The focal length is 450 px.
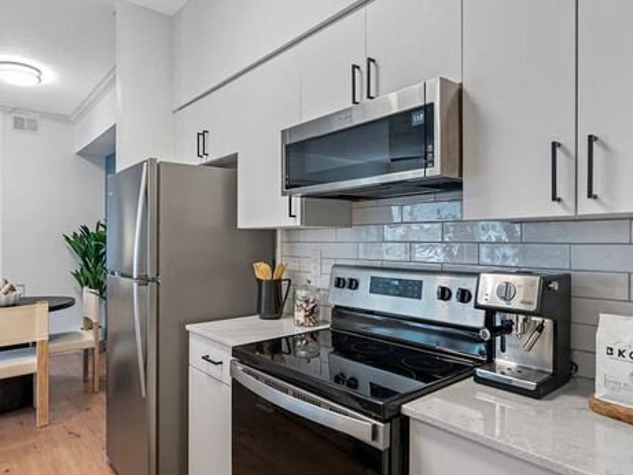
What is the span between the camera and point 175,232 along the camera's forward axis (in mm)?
2062

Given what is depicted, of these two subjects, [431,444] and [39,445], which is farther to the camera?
[39,445]

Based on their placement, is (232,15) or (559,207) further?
(232,15)

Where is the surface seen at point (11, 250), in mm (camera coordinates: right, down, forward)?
(-3495, 150, 4867)

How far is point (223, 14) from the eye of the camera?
7.78ft

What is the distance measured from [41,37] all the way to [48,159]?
2.36 metres

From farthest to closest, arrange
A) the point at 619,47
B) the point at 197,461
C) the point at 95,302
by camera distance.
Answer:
1. the point at 95,302
2. the point at 197,461
3. the point at 619,47

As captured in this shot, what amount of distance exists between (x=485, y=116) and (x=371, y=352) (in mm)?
877

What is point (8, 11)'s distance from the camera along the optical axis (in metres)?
2.77

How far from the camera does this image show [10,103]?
4719 mm

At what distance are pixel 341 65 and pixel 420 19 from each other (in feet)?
1.18

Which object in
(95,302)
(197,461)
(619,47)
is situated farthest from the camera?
(95,302)

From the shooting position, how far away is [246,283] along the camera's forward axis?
2.33m

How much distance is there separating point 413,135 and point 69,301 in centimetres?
349

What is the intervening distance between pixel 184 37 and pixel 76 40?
1126 mm

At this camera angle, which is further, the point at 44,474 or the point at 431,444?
the point at 44,474

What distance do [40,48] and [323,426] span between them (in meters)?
3.63

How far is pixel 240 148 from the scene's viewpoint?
7.32 feet

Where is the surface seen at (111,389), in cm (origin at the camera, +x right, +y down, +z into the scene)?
(-113, 84, 240)

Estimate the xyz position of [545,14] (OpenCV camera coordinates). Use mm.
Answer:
(563, -552, 1146)

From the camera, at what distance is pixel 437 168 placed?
1.26m

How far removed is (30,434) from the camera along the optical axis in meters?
2.91

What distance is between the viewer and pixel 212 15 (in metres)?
2.47
